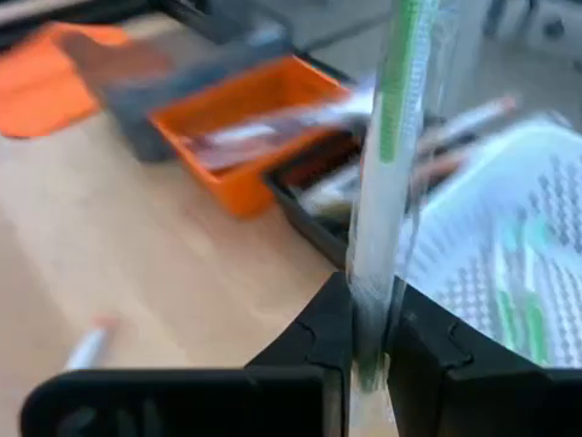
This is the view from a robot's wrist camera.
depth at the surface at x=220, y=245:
31.5 centimetres
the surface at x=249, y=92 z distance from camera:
37.3 centimetres
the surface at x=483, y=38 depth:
232.7 centimetres
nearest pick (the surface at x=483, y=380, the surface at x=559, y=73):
the surface at x=483, y=380
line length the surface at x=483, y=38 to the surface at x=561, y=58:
46.6 centimetres
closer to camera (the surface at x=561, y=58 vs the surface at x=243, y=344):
the surface at x=243, y=344
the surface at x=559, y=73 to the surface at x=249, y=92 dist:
235.3 centimetres
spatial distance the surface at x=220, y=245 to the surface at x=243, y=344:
8.5 centimetres
